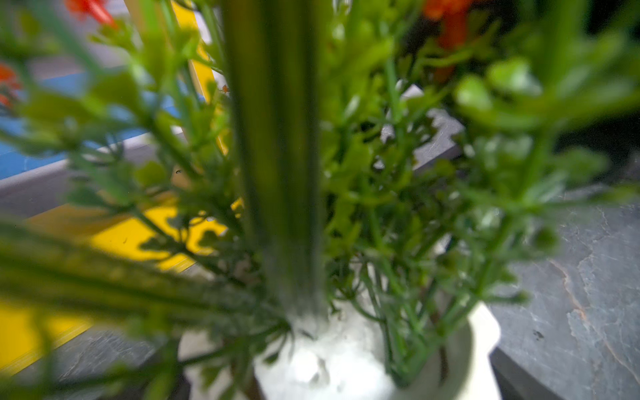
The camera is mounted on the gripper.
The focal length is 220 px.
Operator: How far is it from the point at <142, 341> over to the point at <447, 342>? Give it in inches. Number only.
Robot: 9.0
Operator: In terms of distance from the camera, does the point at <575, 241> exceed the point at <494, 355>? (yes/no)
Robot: Yes.
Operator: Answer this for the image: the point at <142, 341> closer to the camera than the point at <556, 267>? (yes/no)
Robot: Yes.
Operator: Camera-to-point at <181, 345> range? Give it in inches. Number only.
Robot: 3.0
